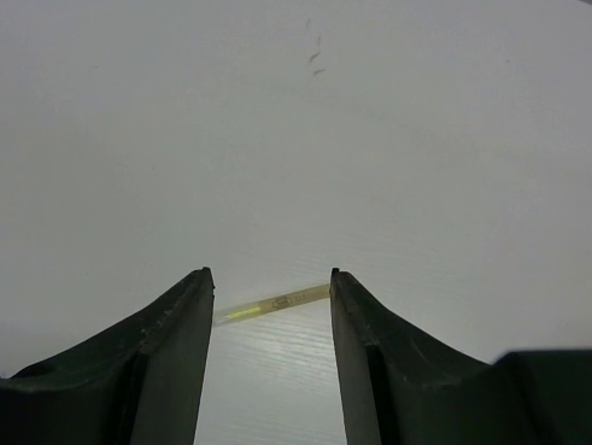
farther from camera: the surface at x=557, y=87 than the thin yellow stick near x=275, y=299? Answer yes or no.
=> Yes.
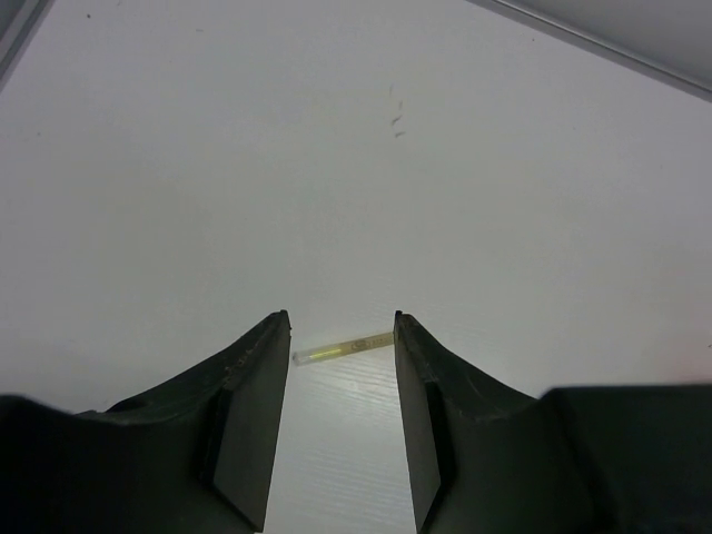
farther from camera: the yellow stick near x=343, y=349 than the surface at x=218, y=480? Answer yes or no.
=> Yes.
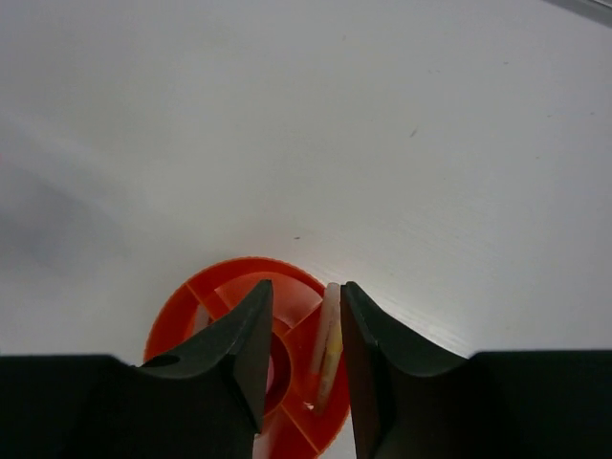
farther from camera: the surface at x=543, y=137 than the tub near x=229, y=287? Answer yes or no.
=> Yes.
